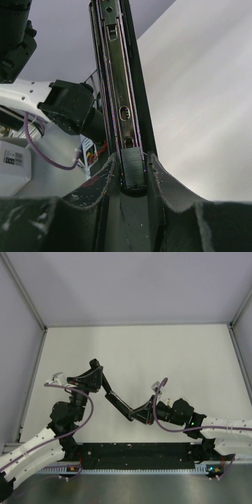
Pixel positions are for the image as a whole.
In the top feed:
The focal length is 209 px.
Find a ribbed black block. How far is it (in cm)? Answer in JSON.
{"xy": [133, 169], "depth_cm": 13.4}
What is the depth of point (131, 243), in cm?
30.0
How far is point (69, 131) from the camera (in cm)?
39.7
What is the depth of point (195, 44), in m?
0.428
